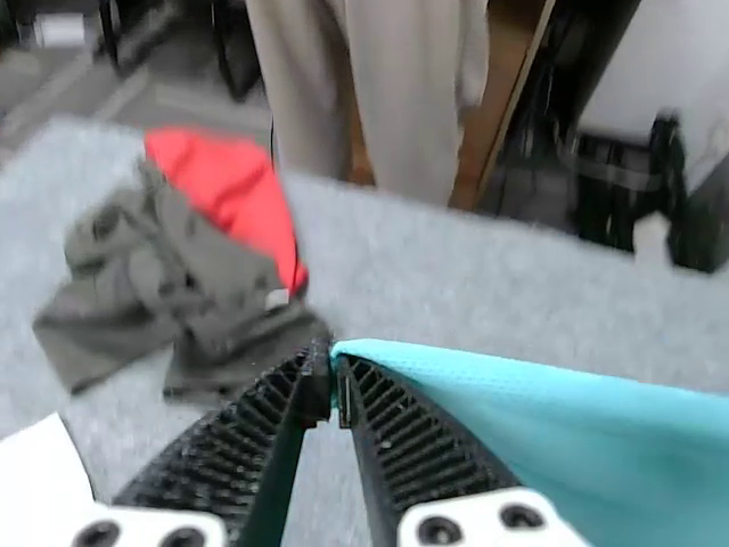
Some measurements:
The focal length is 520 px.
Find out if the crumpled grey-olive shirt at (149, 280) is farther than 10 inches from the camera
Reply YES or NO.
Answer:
YES
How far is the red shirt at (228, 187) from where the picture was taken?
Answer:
Around 521 millimetres
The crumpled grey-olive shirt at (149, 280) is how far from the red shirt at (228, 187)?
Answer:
Around 142 millimetres
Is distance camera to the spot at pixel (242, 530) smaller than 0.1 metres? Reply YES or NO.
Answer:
YES
